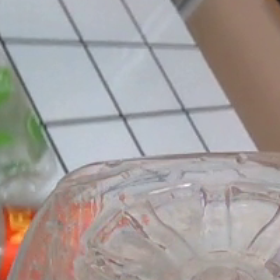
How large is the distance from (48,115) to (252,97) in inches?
13.45

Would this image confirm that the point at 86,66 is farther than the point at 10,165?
Yes

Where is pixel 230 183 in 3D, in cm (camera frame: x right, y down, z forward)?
(1.5, 0.7, 9.2)

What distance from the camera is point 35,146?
45.3 centimetres

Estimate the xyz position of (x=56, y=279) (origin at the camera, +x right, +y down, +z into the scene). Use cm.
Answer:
(-1.1, 1.9, 7.6)

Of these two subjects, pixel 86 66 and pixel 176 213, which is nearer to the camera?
pixel 176 213

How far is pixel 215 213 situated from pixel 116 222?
0.051 ft

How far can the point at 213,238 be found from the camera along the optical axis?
0.273ft

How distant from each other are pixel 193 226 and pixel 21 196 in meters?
0.40

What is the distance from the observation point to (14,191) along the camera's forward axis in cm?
46.0

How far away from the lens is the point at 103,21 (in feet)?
2.27

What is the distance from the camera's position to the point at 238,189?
9.1 centimetres

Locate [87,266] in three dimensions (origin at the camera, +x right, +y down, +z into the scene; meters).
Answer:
(-0.007, 0.018, 0.078)

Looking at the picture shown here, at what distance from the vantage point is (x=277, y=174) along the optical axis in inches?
3.62

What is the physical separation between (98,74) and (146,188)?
547 mm

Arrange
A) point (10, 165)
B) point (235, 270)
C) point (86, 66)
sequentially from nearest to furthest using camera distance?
1. point (235, 270)
2. point (10, 165)
3. point (86, 66)

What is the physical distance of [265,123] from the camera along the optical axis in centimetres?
77.6

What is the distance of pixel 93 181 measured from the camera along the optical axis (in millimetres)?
96

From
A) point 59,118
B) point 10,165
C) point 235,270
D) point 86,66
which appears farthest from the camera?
point 86,66

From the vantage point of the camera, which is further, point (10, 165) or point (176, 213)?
point (10, 165)

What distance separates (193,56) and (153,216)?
0.69 metres

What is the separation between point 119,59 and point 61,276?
0.60m

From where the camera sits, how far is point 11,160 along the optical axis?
441mm
